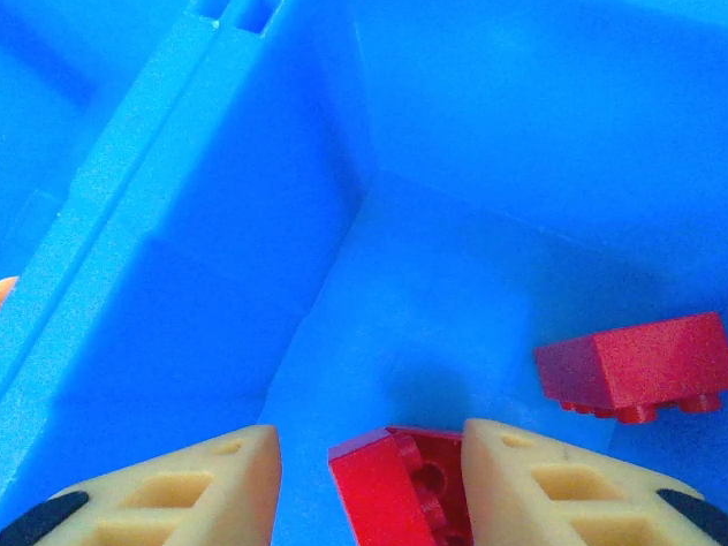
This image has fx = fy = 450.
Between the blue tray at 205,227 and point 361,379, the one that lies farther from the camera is point 361,379.
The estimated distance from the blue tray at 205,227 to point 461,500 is 0.103 metres.
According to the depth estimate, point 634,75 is 0.094 metres from the camera.
